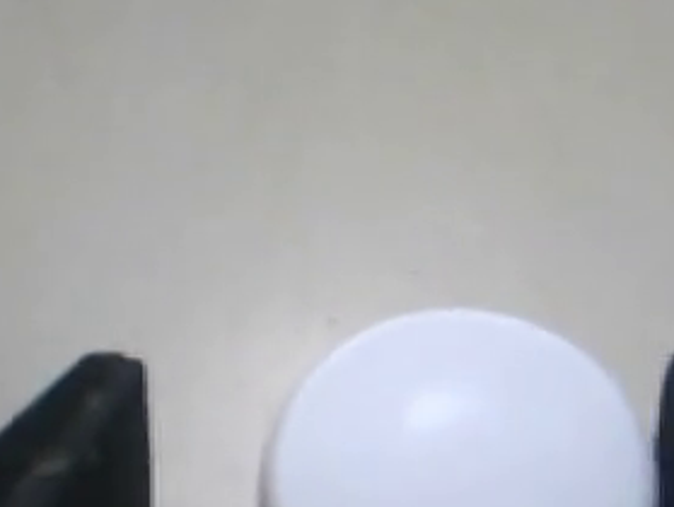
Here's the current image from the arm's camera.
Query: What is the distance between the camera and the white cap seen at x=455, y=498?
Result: 11.6 centimeters
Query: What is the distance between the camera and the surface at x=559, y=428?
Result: 12.0 centimeters
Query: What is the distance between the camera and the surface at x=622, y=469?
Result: 11.7 centimeters
